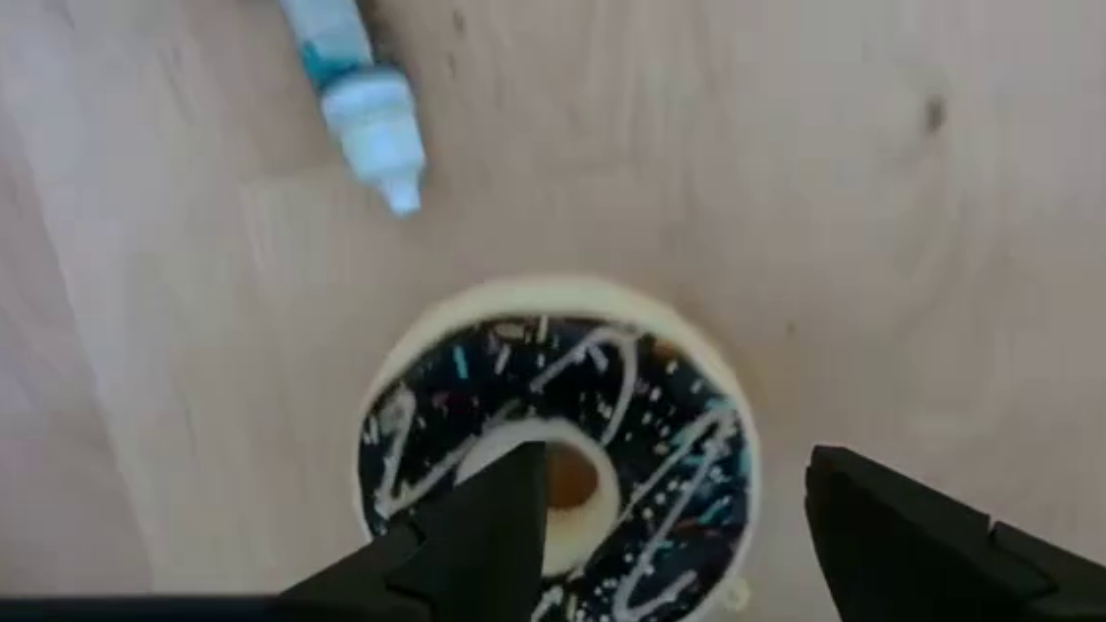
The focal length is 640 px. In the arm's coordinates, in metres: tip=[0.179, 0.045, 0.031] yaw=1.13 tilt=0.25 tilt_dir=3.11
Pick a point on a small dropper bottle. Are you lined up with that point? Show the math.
Small dropper bottle: at (355, 89)
Where the gripper would land: (675, 450)
Gap right in the image ≈ -0.066 m
Gap up in the image ≈ 0.070 m
Image right, in the arm's axes = (cos(yaw), sin(yaw)) = (cos(1.13), sin(1.13)) = (0.427, 0.904)
Image up, in the arm's axes = (-sin(yaw), cos(yaw)) = (-0.904, 0.427)
Move = gap right × image right + gap up × image up = -0.066 × (0.427, 0.904) + 0.070 × (-0.904, 0.427) = (-0.091, -0.030) m
New position = tip + move = (0.179, 0.045) + (-0.091, -0.030) = (0.088, 0.015) m
Length of the move = √((-0.091)² + (-0.030)²) = 0.096 m
Lined up (within 0.02 m)? 0.096 ≥ 0.02, so no
